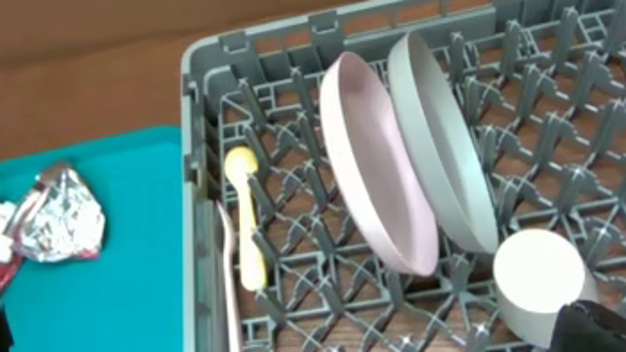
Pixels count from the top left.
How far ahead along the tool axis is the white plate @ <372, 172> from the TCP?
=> 11.6 in
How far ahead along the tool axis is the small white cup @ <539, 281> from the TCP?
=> 9.2 in
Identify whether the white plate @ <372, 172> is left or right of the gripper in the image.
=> Right
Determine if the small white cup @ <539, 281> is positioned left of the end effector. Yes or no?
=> No
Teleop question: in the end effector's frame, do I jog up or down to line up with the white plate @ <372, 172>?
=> Down
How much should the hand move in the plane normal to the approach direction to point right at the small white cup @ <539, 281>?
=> Right 6.7 in, down 7.4 in
